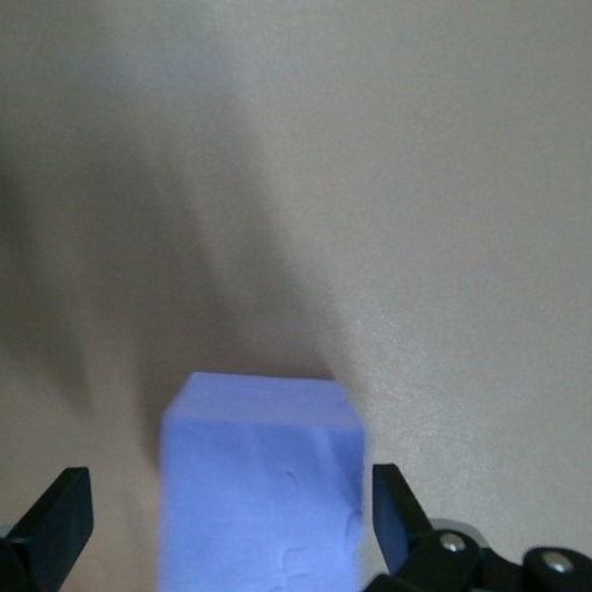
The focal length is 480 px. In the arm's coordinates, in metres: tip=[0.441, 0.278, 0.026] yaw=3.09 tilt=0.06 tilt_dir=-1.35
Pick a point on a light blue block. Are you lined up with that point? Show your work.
Light blue block: pixel (263, 453)
Going straight down, the gripper lands at: (233, 471)
Offset right in the image ≈ 0.011 m
Offset up in the image ≈ 0.018 m
Image right, in the arm's axes = (cos(yaw), sin(yaw)) = (cos(3.09), sin(3.09)) = (-0.999, 0.052)
Image up, in the arm's axes = (-sin(yaw), cos(yaw)) = (-0.052, -0.999)
Move = offset right × image right + offset up × image up = 0.011 × (-0.999, 0.052) + 0.018 × (-0.052, -0.999) = (-0.012, -0.017) m
Target = tip + move = (0.441, 0.278) + (-0.012, -0.017) = (0.429, 0.261) m
Distance to move = √((-0.012)² + (-0.017)²) = 0.021 m
Lined up (within 0.02 m)? 0.021 ≥ 0.02, so no
